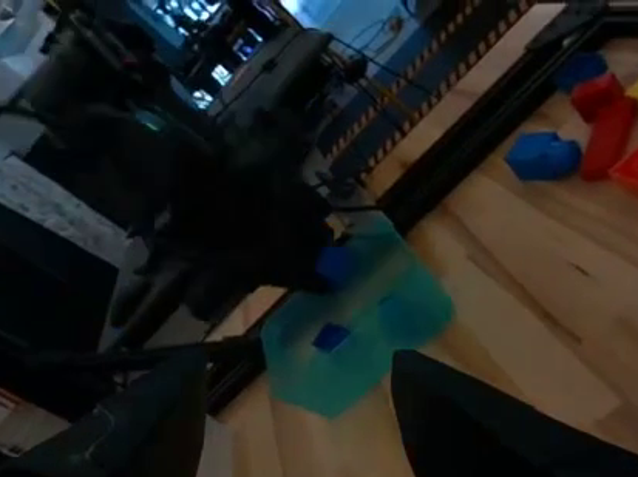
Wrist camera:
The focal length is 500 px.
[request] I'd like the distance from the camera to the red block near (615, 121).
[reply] 413mm
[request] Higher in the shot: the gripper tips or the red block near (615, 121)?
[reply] The red block near (615, 121)
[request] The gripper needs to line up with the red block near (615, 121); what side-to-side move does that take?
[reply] Right: 287mm
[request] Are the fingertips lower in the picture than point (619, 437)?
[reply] No
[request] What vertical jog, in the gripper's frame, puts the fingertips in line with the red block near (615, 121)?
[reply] Up: 35mm
